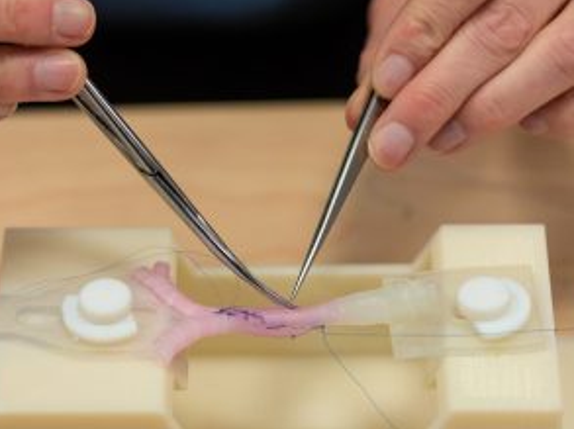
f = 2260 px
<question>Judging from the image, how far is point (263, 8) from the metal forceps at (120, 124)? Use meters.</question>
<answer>0.169 meters</answer>
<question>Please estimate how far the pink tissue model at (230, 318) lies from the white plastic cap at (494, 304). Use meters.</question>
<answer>0.066 meters</answer>
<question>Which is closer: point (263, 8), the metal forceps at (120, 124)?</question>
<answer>the metal forceps at (120, 124)</answer>
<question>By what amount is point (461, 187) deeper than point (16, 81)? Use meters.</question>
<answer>0.104 meters</answer>
